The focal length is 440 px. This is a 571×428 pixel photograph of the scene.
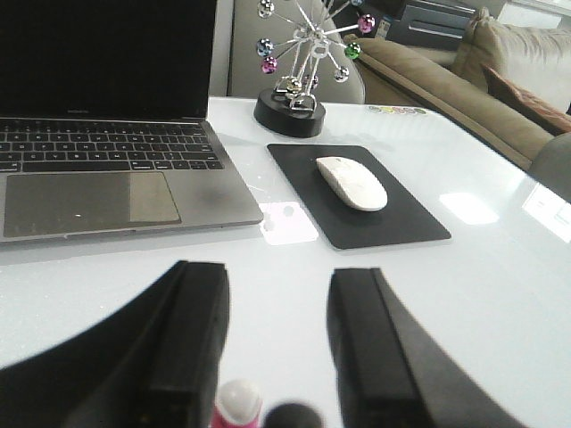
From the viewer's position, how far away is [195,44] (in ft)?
1.747

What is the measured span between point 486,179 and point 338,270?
640mm

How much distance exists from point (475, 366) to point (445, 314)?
0.054 meters

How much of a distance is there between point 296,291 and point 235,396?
0.136 m

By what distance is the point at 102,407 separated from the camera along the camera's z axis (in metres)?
0.065

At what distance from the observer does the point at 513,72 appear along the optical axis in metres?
1.564

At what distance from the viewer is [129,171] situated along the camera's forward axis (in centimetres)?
44.7

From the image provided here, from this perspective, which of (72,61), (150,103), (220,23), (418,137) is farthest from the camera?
(220,23)

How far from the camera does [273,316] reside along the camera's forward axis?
0.353m

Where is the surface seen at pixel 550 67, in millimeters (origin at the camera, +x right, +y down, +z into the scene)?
(994, -479, 1663)

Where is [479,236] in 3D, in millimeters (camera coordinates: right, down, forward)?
(235, 52, 535)

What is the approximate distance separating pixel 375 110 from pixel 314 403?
0.610 m

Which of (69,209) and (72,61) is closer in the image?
(69,209)

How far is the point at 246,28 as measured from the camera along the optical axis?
848 millimetres

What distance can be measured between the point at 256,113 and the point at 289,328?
1.254 ft

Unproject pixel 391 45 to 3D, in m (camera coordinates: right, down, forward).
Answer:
(0.379, -0.539, 1.588)

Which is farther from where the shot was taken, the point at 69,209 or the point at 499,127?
the point at 499,127

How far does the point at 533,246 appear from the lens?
1.793ft

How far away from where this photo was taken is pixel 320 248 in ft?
1.440

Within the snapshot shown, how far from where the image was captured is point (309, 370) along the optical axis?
320 mm

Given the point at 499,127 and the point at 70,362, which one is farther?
the point at 499,127

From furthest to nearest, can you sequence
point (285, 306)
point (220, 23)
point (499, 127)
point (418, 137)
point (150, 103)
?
point (499, 127), point (220, 23), point (418, 137), point (150, 103), point (285, 306)

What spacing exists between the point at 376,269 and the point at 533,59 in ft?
5.968
